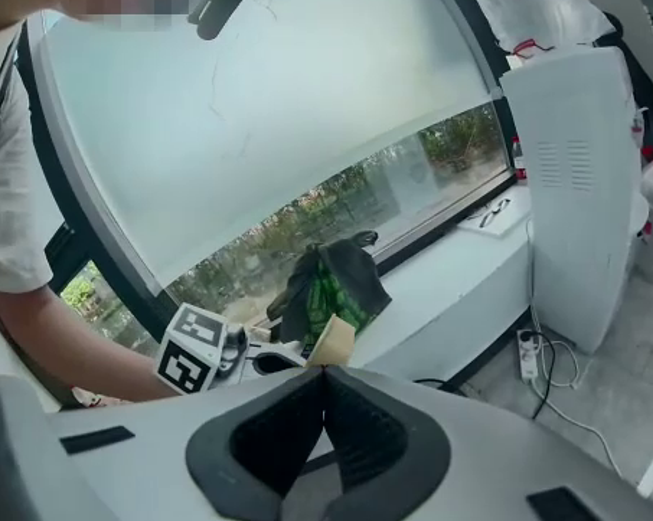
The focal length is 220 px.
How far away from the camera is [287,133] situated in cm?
62.4

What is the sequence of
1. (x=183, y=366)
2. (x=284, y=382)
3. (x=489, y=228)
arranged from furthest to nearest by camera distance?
(x=489, y=228), (x=183, y=366), (x=284, y=382)

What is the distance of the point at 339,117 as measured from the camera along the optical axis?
0.646 meters

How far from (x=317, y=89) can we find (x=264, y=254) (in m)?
0.597

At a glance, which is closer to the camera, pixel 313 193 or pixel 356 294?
pixel 356 294

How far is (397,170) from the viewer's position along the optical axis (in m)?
0.810

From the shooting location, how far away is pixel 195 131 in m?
0.551

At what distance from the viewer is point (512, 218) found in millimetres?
642

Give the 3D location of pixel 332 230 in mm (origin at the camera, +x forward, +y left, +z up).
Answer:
(821, -22, 113)

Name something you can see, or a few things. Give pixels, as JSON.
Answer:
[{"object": "cable", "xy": [594, 431]}, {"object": "tall curved window", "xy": [293, 92]}, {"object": "power strip", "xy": [529, 349]}, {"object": "white water dispenser", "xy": [575, 179]}]

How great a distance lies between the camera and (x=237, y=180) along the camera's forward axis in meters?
0.632

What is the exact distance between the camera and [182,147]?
0.555 m

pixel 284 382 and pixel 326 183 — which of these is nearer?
pixel 284 382

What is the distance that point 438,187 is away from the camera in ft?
2.887

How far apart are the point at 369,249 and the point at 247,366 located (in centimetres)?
68.2

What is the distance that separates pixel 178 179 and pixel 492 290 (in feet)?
3.322

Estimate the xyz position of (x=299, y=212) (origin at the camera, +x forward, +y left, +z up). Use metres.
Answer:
(0.766, 0.098, 0.174)

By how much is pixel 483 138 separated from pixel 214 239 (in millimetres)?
1286
